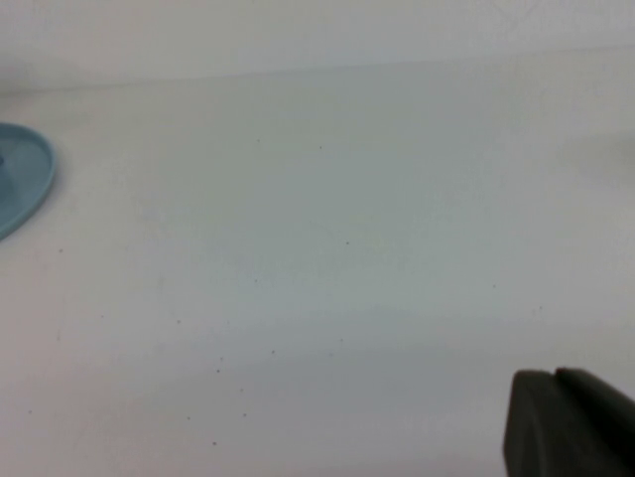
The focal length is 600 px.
1. Which sits closer to the camera, the point at (439, 377) or the point at (194, 78), in this frame?
The point at (439, 377) sits closer.
2. Depth check: is the point at (458, 214) in front of the point at (437, 308) from the camera's point of view? True or false?
false
3. What's the distance from my viewpoint to the point at (70, 18) in mm?
Its depth is about 496 mm.
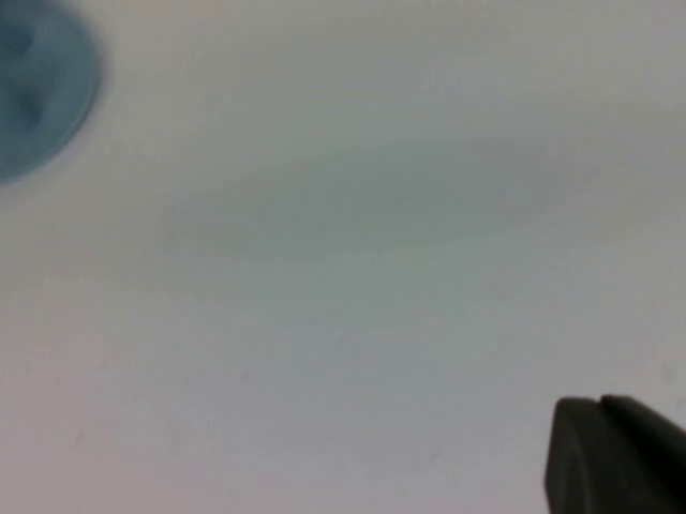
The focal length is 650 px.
4. Which sits closer to the camera, the point at (121, 45) or the point at (343, 267), in this frame?
The point at (343, 267) sits closer.
5. What's the distance from my viewpoint to the point at (540, 212) in mm?
Its depth is about 366 mm.
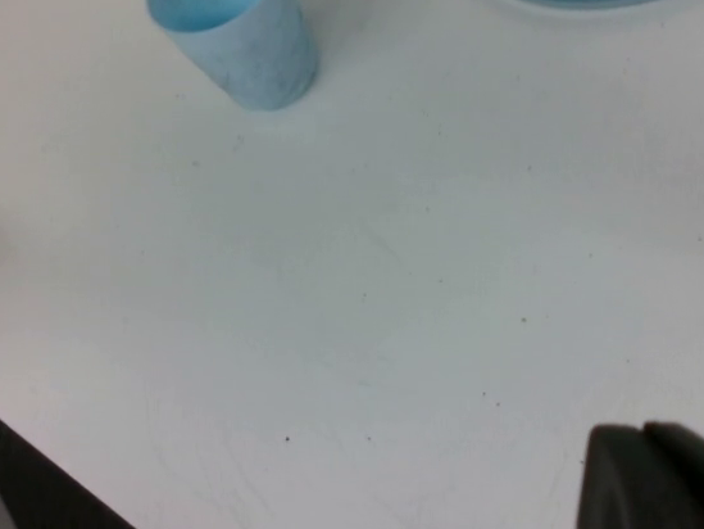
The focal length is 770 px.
6. Which sits closer to the camera, the point at (549, 251) or the point at (87, 353), in this frame?
The point at (549, 251) sits closer.
7. What's the distance from my viewpoint to the point at (569, 289) in mm?
Its depth is about 372 mm.
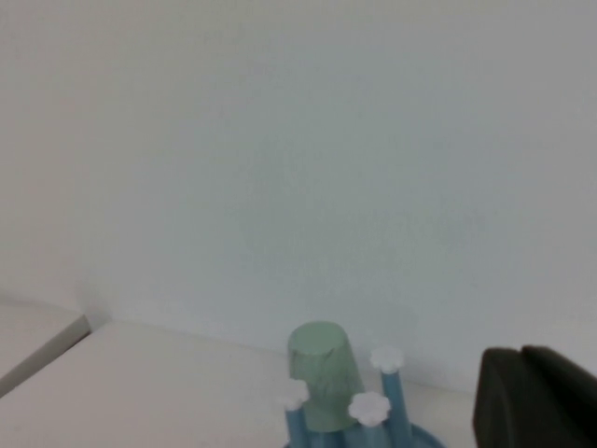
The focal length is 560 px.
8. Which sits closer to the camera, the point at (320, 306) or the point at (131, 287), in this frame?
The point at (320, 306) sits closer.
9. What's the distance from my viewpoint to the point at (434, 297) in mm?
Its depth is about 581 mm.
